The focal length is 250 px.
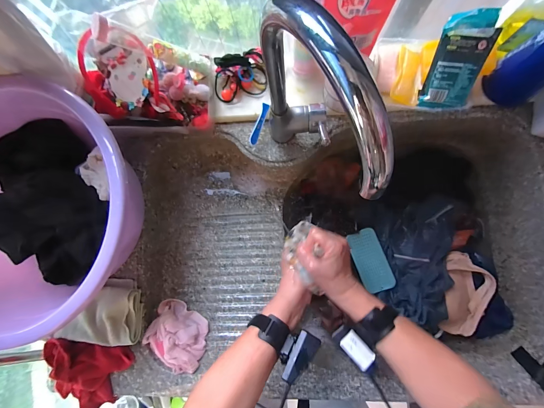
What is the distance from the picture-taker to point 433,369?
1.055 ft

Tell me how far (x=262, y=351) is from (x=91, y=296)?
0.796ft

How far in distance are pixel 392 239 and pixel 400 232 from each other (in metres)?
0.02

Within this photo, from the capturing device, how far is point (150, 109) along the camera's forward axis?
461 millimetres

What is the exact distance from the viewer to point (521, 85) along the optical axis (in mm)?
420

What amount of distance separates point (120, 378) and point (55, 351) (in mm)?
129

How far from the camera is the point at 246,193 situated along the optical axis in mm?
595

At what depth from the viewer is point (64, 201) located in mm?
396

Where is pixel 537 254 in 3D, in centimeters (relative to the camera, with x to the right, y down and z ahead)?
(50.2, 9.5, 48.0)

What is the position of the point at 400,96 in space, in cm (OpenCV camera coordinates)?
(23.4, -19.4, 46.1)

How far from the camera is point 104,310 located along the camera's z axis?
483 mm

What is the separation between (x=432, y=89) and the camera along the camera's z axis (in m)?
0.44

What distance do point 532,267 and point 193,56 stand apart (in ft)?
2.47

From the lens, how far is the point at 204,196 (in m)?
0.60

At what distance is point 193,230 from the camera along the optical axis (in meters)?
0.58

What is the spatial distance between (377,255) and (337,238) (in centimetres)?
23.1

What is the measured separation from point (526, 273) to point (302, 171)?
1.617 feet

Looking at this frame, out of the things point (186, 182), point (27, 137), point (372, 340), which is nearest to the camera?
point (372, 340)

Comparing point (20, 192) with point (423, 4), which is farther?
point (423, 4)

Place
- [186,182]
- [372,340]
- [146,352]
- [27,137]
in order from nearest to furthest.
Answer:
[372,340] < [27,137] < [146,352] < [186,182]

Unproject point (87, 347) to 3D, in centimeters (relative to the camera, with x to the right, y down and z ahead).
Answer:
(-34.7, 26.9, 47.7)

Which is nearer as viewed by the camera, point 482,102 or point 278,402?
point 482,102

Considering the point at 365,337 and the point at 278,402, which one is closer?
the point at 365,337
